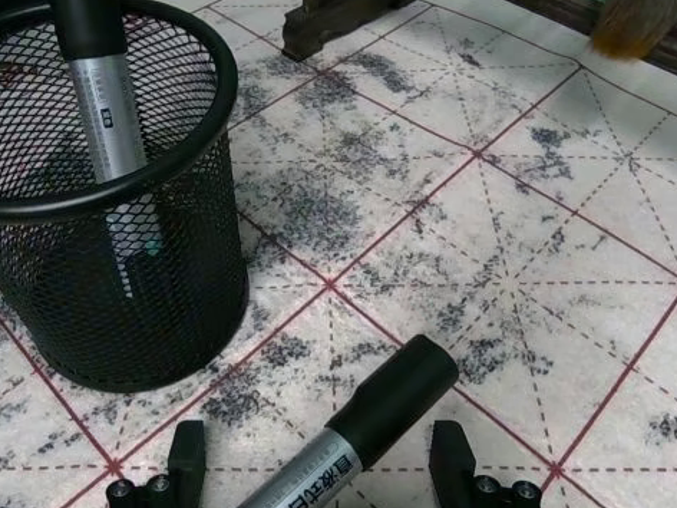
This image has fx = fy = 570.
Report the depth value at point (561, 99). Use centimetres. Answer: 29.5
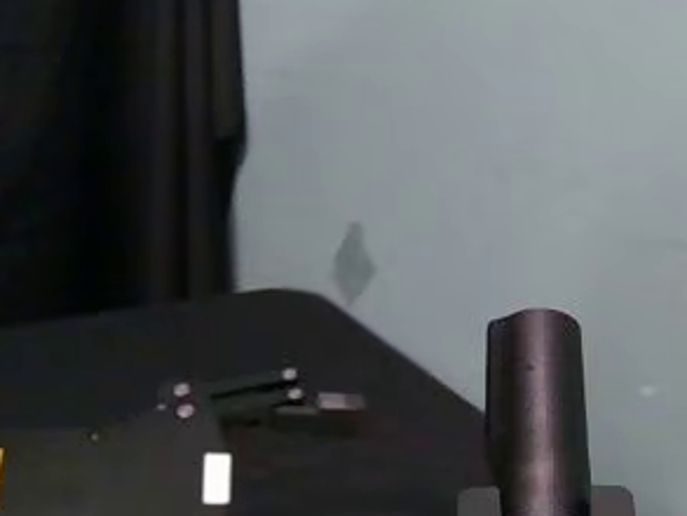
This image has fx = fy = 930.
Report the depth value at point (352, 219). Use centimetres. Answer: 76.0
